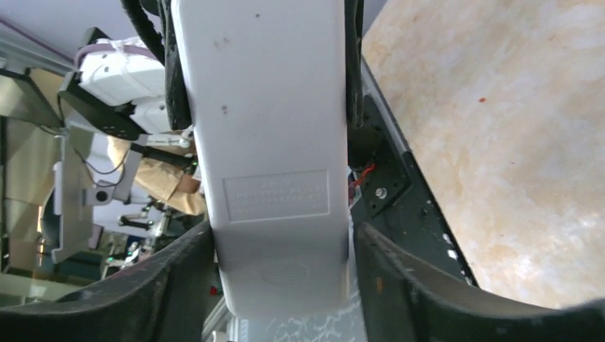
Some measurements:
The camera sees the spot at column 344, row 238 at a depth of 5.2 inches.
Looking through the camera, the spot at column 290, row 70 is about 4.4 inches away.
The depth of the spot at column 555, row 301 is 9.1 inches.
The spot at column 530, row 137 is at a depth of 11.2 inches.
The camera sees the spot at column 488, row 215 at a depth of 11.7 inches.
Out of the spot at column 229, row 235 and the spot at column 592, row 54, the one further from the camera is the spot at column 592, row 54.
